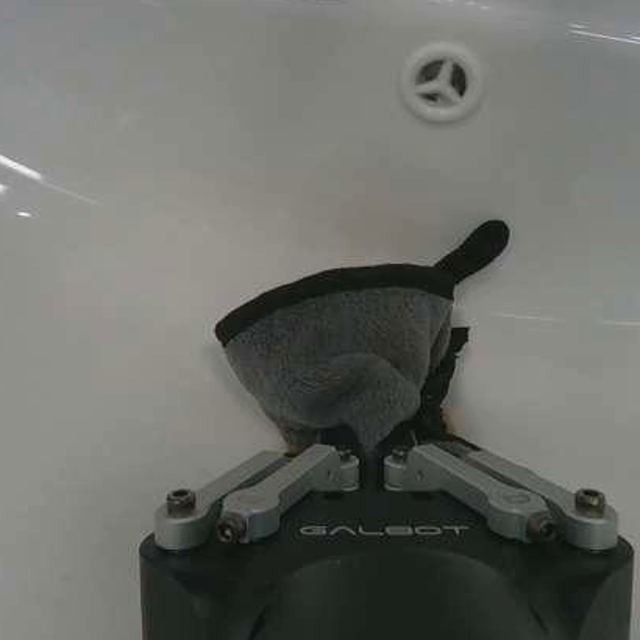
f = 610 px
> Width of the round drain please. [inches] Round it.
1
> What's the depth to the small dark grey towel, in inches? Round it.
8
